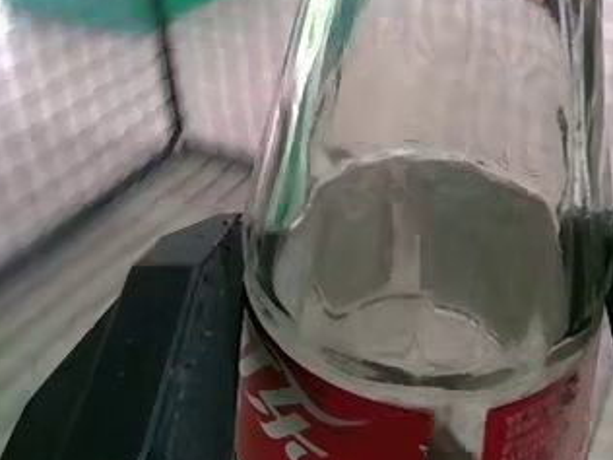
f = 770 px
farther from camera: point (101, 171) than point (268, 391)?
yep
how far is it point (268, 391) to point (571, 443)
Best guess: 37 millimeters.
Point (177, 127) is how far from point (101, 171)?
Approximately 51 millimeters.
